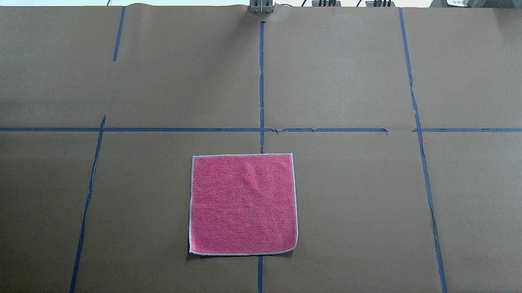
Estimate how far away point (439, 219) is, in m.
0.82
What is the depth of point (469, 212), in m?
0.82
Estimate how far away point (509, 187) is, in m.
0.85
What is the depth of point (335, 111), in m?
0.92
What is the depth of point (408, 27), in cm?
101.9
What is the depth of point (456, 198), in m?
0.84
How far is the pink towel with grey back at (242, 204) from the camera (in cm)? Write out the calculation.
Physical span ≈ 24.7 cm
Endpoints: (189, 205), (296, 202)
Span in pixels = √((296 − 189)² + (205 − 202)²) = 107 px
Focal length ≈ 360 px
Distance from the camera = focal length × physical span ÷ span in pixels = 360 × 24.7 ÷ 107 = 83.1 cm
